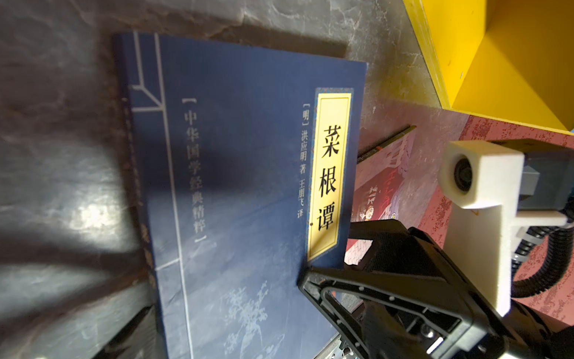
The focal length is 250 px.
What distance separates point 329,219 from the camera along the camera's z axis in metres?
0.16

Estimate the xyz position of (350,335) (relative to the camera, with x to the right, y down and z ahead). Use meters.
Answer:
(0.036, 0.086, 0.154)

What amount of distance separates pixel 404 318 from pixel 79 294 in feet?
0.52

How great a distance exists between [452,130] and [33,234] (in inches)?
25.66

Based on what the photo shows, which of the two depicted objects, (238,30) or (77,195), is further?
(238,30)

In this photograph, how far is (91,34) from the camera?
6.2 cm

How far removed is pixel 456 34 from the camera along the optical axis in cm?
28.2

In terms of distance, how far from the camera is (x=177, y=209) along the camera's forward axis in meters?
0.08

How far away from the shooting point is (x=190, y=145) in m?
0.08

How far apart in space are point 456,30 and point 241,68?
0.29 metres

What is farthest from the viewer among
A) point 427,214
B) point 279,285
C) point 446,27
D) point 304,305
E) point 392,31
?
point 427,214

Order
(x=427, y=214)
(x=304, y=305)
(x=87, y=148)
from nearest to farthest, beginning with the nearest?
(x=87, y=148) → (x=304, y=305) → (x=427, y=214)

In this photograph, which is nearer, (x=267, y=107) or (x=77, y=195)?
(x=77, y=195)

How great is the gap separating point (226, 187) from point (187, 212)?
18 mm

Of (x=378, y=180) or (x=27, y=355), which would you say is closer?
(x=27, y=355)

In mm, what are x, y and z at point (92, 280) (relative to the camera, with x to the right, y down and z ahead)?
(-72, 35, 85)

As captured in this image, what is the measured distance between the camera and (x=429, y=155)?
0.47 metres

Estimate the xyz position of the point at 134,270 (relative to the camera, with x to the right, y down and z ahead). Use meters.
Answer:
(-0.064, 0.035, 0.097)

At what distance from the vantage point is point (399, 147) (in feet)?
0.98

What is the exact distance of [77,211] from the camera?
0.241 feet

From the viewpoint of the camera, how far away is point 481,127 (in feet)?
2.32

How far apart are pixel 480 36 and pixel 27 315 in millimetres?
506
